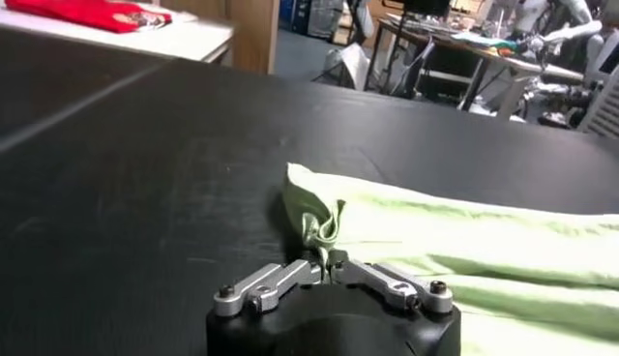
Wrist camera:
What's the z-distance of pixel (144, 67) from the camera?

~20 inches

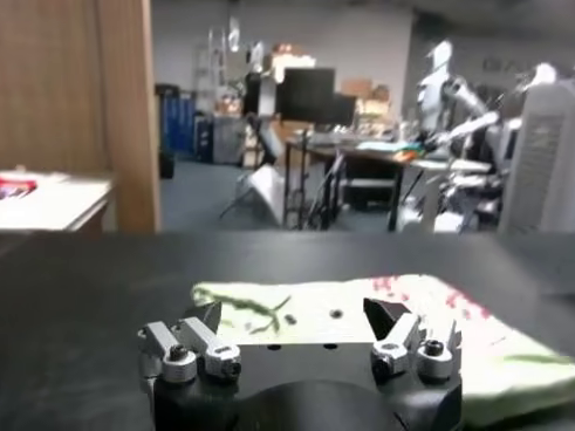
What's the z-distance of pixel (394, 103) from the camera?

~292 inches

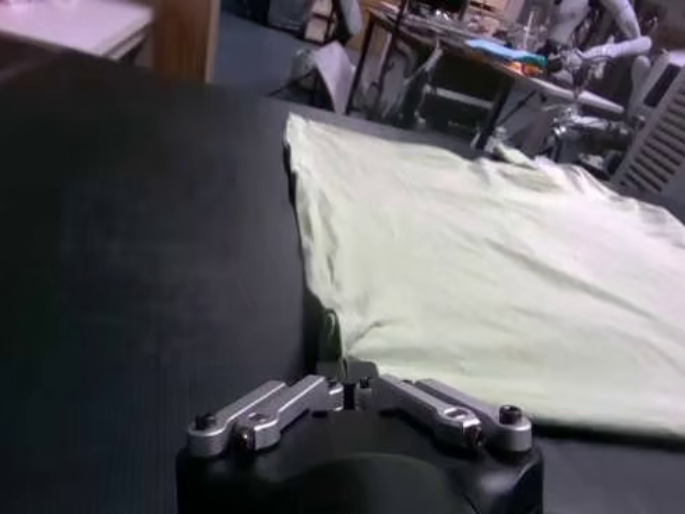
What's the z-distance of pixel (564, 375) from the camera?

~12 inches

